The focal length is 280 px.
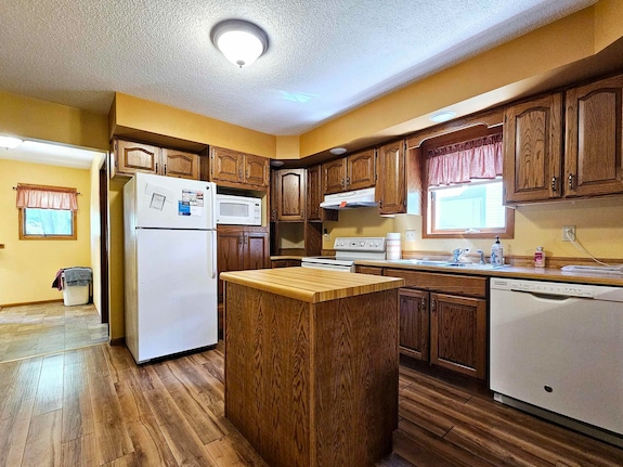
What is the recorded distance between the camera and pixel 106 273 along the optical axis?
3614 millimetres

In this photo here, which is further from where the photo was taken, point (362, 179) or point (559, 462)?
point (362, 179)

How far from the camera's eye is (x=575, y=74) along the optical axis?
1894 millimetres

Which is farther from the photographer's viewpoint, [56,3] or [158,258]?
[158,258]

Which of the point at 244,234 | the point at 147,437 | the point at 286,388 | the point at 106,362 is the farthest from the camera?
the point at 244,234

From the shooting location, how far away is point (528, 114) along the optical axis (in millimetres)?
2168

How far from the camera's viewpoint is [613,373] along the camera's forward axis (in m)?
1.61

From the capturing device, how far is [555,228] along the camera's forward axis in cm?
229

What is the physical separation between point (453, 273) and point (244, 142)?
2729 millimetres

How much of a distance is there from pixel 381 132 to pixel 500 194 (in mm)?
1200

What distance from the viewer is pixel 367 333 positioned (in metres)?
1.42

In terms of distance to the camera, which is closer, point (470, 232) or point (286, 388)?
point (286, 388)

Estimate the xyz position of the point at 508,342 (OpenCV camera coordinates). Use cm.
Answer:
(133, 75, 197)

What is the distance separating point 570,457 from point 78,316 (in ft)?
18.3

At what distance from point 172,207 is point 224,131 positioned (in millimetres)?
1183

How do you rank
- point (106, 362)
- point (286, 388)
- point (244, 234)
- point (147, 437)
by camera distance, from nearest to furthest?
1. point (286, 388)
2. point (147, 437)
3. point (106, 362)
4. point (244, 234)

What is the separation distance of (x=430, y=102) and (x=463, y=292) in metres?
1.54

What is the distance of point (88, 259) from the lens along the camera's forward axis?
5.48 metres

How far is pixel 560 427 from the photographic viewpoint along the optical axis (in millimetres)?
1774

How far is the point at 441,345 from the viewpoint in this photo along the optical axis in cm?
231

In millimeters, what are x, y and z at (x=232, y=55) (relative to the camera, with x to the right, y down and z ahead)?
(-539, -1198, 1932)

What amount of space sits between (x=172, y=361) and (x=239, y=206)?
184 centimetres

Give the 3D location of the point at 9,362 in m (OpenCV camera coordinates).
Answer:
(-2.87, 1.22, 2.52)
